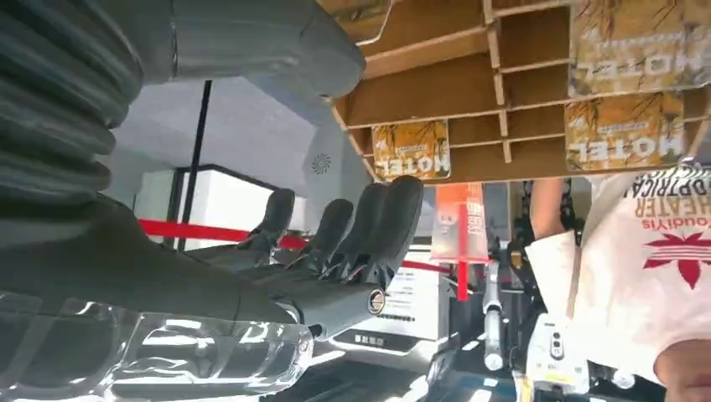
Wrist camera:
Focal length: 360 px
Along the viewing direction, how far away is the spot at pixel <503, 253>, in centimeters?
222.5 cm
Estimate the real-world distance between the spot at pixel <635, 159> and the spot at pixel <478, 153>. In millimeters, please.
90 mm
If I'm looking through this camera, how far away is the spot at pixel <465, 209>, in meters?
0.514 m
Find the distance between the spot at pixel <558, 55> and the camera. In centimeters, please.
18.3 cm
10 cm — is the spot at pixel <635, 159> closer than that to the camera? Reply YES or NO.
NO
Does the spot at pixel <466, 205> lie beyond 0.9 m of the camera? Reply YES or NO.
NO
